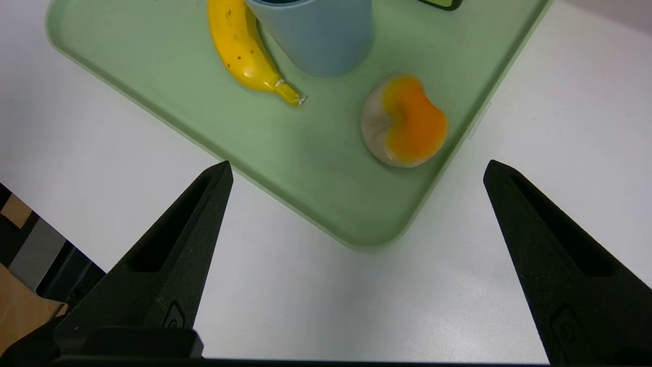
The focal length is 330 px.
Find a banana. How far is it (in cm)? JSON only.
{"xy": [237, 46], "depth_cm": 23.9}
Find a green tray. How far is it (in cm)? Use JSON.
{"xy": [315, 174], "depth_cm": 25.3}
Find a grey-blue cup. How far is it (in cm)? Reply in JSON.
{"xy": [315, 35], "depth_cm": 18.4}
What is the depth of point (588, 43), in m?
0.225
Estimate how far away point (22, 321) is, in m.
1.215
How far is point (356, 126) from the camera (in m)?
0.250
